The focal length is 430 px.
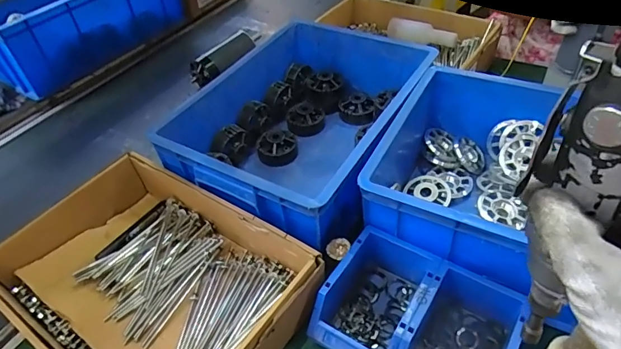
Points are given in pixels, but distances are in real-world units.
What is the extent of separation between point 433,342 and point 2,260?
0.567 meters

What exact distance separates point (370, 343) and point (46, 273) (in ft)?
1.468

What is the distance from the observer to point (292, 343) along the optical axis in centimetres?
53.2

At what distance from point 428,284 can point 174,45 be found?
3.212 feet

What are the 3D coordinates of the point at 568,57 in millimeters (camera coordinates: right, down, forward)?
(450, -203, 743)

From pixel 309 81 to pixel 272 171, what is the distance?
0.203 m

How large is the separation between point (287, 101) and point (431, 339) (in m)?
0.496

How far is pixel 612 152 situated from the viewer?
0.610 feet

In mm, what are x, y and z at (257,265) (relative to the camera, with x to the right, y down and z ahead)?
(-73, 125, 586)

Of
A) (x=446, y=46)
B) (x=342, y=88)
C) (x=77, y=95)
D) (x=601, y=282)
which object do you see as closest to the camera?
(x=601, y=282)

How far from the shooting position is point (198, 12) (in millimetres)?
1260

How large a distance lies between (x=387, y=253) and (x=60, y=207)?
471 mm

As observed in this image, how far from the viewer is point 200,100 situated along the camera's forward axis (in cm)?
69.0

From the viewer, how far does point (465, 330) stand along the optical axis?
52.3 cm

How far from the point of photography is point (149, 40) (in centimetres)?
115.2

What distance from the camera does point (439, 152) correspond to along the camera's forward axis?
0.717m

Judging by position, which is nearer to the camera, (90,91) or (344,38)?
(344,38)

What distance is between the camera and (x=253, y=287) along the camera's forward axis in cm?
55.4

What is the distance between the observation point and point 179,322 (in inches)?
20.60

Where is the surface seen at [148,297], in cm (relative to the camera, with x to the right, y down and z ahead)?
(-20.7, 15.7, 54.6)

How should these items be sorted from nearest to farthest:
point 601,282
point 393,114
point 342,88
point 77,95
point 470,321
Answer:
point 601,282
point 470,321
point 393,114
point 342,88
point 77,95

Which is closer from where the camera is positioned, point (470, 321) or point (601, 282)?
point (601, 282)

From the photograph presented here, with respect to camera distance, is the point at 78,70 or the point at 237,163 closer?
the point at 237,163
